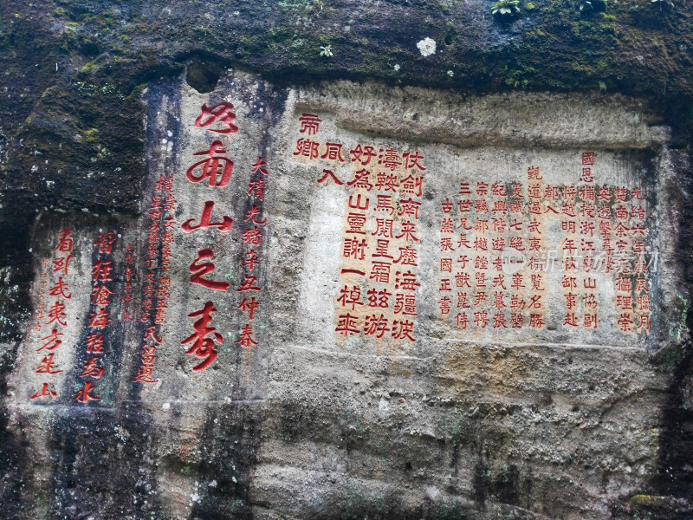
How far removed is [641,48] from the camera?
542 centimetres

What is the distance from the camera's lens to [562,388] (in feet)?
16.7

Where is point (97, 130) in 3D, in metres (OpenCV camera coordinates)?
(-2.34, -1.21, 5.14)

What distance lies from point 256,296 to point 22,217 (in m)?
2.22

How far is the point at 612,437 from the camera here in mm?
5020

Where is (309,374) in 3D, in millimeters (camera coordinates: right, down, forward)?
(-336, 1046, 5000)

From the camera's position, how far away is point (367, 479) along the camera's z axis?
491 centimetres

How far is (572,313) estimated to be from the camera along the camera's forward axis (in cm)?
525

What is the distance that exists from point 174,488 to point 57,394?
132 cm

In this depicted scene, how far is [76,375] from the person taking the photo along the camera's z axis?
4.86m

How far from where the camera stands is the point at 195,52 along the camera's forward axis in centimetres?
535

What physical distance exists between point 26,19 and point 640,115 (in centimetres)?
619

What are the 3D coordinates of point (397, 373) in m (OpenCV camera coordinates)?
(0.47, 1.05, 5.11)

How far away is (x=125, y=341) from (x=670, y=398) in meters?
4.99

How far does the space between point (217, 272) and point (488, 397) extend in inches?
109

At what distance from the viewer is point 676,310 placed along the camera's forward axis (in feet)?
16.8

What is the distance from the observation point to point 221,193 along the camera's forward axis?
5172 mm

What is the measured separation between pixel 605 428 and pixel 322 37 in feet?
15.0
